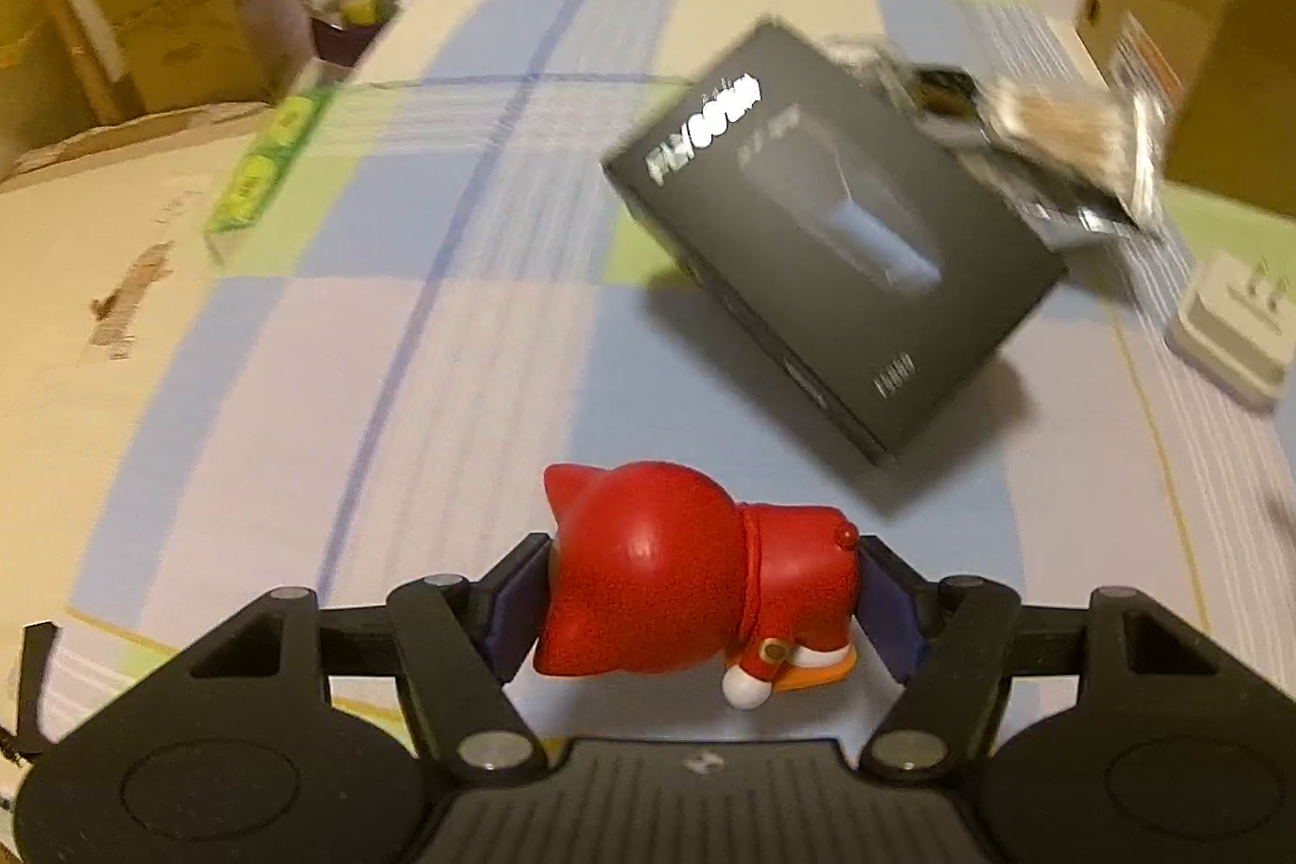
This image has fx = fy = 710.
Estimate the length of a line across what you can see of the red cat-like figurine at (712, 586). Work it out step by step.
Real size ≈ 6.1 cm
Edge pixels: (549, 577), (856, 594)
Size in the image = sqrt((856 - 549)^2 + (594 - 577)^2) = 307 px
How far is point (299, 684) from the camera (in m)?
0.07
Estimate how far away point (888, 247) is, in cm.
20.0
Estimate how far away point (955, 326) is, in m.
0.20
